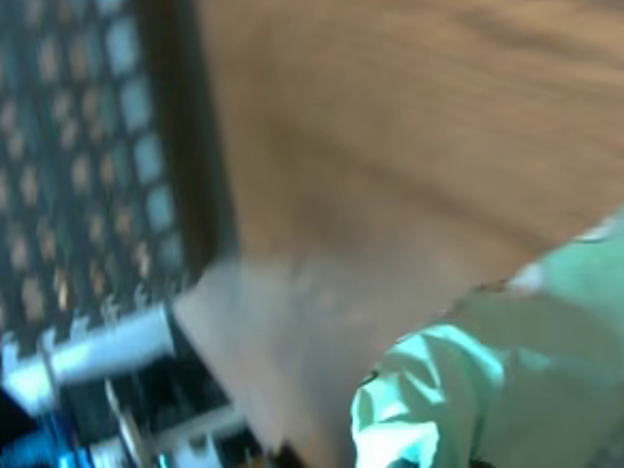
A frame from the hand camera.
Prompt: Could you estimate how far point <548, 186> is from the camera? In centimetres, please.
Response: Maybe 19.8 cm.

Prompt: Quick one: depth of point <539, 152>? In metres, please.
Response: Around 0.199 m.

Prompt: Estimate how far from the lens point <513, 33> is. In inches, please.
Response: Point <513, 33> sits about 7.7 in away.

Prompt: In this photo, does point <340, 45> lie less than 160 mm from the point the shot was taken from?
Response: No.

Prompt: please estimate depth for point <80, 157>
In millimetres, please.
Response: Roughly 470 mm.

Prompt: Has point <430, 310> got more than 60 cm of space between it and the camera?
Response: No.

